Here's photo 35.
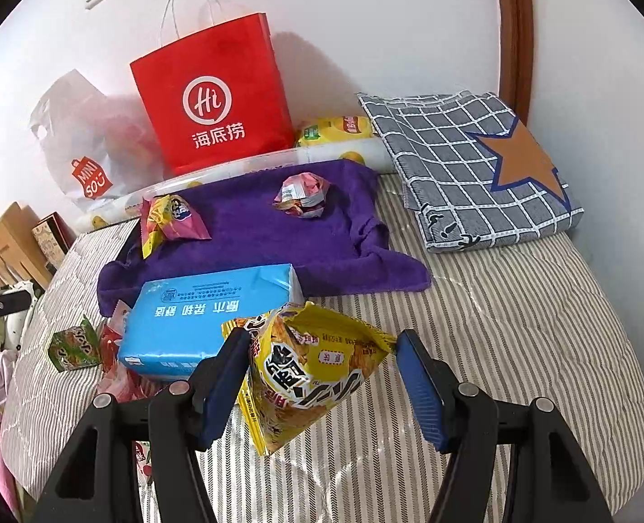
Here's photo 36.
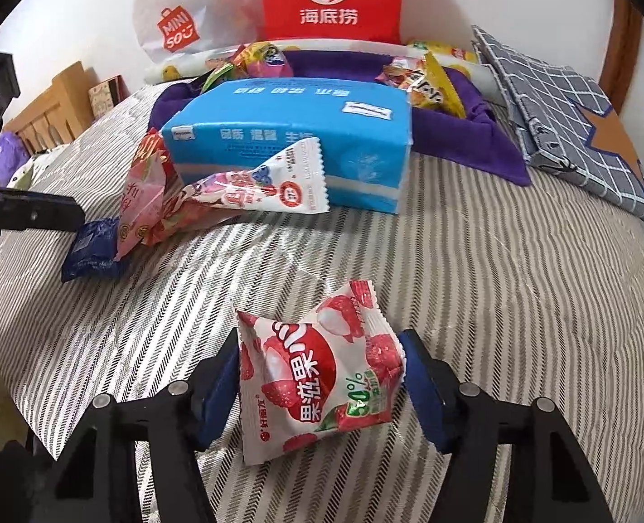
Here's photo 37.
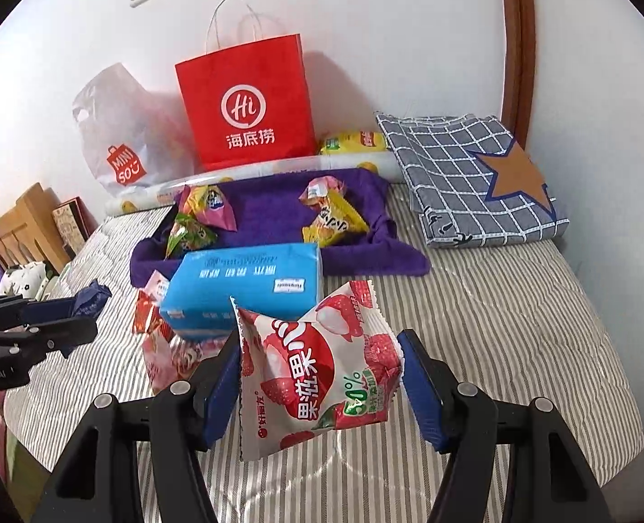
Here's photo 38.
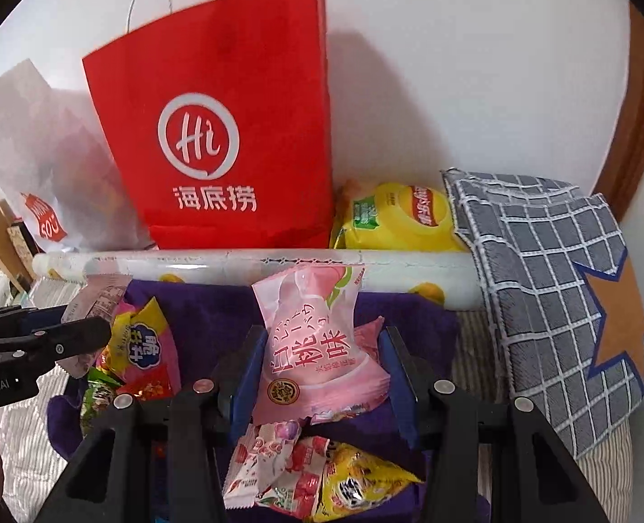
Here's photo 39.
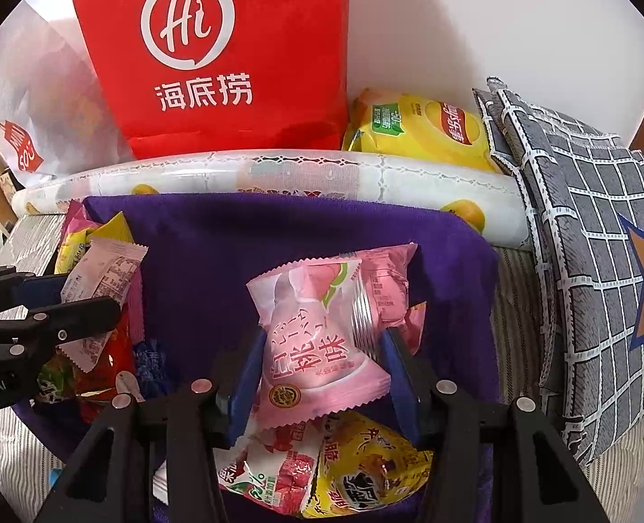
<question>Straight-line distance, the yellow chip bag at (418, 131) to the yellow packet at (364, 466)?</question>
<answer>The vector from the yellow chip bag at (418, 131) to the yellow packet at (364, 466) has a length of 0.241 metres.</answer>
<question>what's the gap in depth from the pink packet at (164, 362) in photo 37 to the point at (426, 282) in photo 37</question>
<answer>Subtracting the depth of the pink packet at (164, 362) in photo 37 from that of the point at (426, 282) in photo 37 gives 0.077 metres.</answer>
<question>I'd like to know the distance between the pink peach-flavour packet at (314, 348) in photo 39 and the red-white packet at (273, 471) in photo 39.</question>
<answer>The direct distance between the pink peach-flavour packet at (314, 348) in photo 39 and the red-white packet at (273, 471) in photo 39 works out to 0.063 metres.</answer>
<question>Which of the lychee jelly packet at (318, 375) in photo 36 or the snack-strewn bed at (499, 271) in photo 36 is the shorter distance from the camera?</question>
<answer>From the camera's viewpoint, the closer of the lychee jelly packet at (318, 375) in photo 36 and the snack-strewn bed at (499, 271) in photo 36 is the lychee jelly packet.</answer>
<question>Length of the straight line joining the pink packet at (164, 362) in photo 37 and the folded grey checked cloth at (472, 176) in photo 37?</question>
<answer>In the real scene, the pink packet at (164, 362) in photo 37 and the folded grey checked cloth at (472, 176) in photo 37 are separated by 0.488 metres, point to point.</answer>
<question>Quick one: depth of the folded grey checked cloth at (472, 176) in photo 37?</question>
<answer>Looking through the camera, the folded grey checked cloth at (472, 176) in photo 37 is about 0.392 metres away.</answer>
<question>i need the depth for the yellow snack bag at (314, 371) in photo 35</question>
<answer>The z-distance from the camera to the yellow snack bag at (314, 371) in photo 35 is 0.087 metres.</answer>
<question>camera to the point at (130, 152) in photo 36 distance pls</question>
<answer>The range from the camera to the point at (130, 152) in photo 36 is 0.243 metres.</answer>
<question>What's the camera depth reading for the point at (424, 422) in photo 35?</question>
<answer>The distance between the lens and the point at (424, 422) in photo 35 is 0.072 metres.</answer>
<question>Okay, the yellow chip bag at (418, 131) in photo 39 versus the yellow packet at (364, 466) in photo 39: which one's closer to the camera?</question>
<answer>Of the yellow chip bag at (418, 131) in photo 39 and the yellow packet at (364, 466) in photo 39, the shallower in depth is the yellow packet.</answer>
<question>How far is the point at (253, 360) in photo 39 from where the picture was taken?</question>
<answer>The point at (253, 360) in photo 39 lies at roughly 0.094 metres from the camera.</answer>
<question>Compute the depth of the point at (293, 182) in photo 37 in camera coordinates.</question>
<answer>The picture puts the point at (293, 182) in photo 37 at a depth of 0.455 metres.</answer>
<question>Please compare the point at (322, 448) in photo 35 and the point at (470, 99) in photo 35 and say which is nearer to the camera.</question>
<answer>Comparing how far the point at (322, 448) in photo 35 and the point at (470, 99) in photo 35 are from the camera, the nearer is the point at (322, 448) in photo 35.</answer>
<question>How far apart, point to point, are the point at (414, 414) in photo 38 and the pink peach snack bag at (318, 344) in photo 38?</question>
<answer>The point at (414, 414) in photo 38 and the pink peach snack bag at (318, 344) in photo 38 are 0.044 metres apart.</answer>
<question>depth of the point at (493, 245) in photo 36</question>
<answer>Judging by eye, the point at (493, 245) in photo 36 is 0.154 metres from the camera.</answer>
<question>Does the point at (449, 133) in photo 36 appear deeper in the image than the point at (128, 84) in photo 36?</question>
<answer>no</answer>
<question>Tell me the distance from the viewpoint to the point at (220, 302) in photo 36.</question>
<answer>The range from the camera to the point at (220, 302) in photo 36 is 0.135 metres.</answer>
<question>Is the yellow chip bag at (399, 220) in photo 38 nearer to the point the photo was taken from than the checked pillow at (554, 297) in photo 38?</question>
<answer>no</answer>
